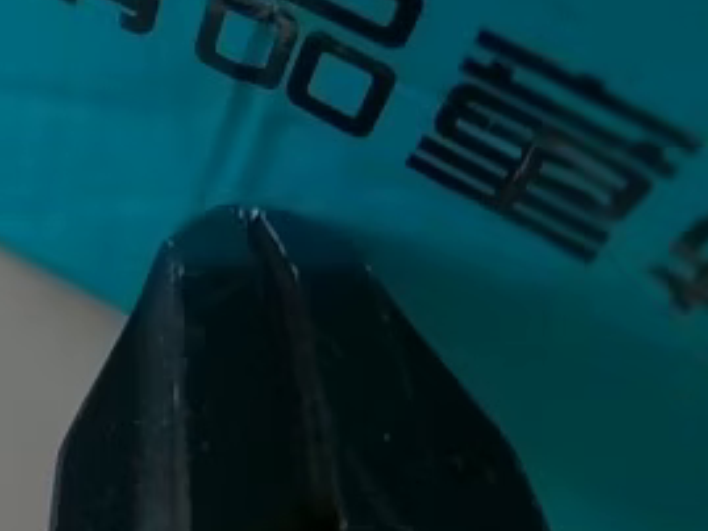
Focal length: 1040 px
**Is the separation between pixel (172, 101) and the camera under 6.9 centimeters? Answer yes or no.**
no

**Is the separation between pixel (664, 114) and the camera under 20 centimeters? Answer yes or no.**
yes

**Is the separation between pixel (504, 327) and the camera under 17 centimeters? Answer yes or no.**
yes

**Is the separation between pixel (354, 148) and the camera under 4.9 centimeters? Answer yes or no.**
no

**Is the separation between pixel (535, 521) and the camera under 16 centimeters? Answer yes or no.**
yes

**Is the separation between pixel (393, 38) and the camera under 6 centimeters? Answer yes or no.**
no

